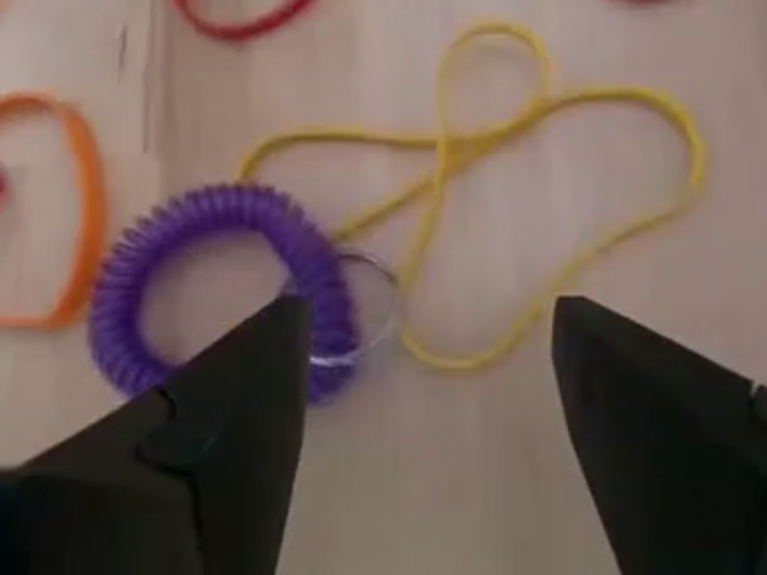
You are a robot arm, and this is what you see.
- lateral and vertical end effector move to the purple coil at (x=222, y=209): 4.0 cm to the left, 0.5 cm up.
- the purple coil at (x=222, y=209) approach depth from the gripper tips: 4.1 cm.
